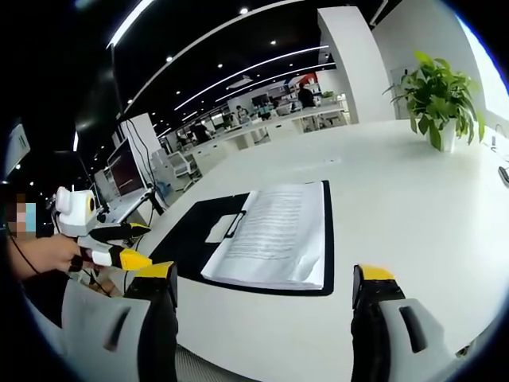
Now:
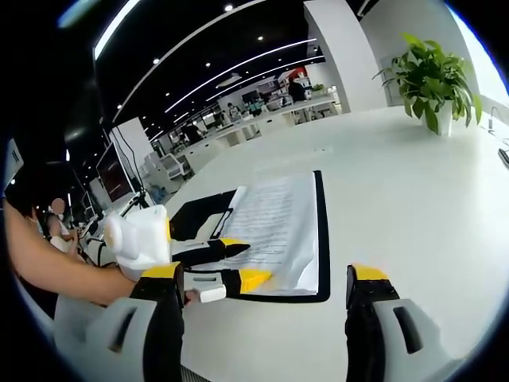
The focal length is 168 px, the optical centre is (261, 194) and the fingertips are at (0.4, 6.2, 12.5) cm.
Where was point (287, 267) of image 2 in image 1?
[294, 264]
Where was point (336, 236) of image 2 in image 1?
[339, 239]
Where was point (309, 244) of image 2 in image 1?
[316, 244]
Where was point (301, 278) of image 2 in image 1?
[308, 274]
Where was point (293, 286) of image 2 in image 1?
[300, 281]
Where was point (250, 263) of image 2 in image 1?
[261, 259]
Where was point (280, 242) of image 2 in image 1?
[289, 242]
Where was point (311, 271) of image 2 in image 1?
[317, 268]
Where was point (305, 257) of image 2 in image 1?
[312, 255]
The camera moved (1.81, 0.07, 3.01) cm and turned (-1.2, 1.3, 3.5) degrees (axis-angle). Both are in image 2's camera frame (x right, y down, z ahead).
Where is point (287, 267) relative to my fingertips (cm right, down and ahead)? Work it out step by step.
In image 1: (294, 264)
Lens distortion: too large to triangulate
Depth: about 19.6 cm
Right of the camera: about 3.3 cm
Down from the camera: about 9.2 cm
From the fingertips = (right, down, depth) - fingertips = (3.3, 9.2, 19.6) - (0.4, 6.2, 12.5) = (2.9, 3.0, 7.1) cm
Between the fingers? no
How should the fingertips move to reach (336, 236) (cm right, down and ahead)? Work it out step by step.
In image 1: (339, 239)
Lens distortion: small
Corrected for the turn = (339, 239) rotated by (1.2, -1.3, -3.5) degrees = (336, 230)
Disparity in y = 230 - 236 = -6 px, too small to triangulate
Depth: about 22.7 cm
Right of the camera: about 11.1 cm
Down from the camera: about 6.3 cm
From the fingertips = (right, down, depth) - fingertips = (11.1, 6.3, 22.7) - (0.4, 6.2, 12.5) = (10.7, 0.1, 10.2) cm
Between the fingers? no
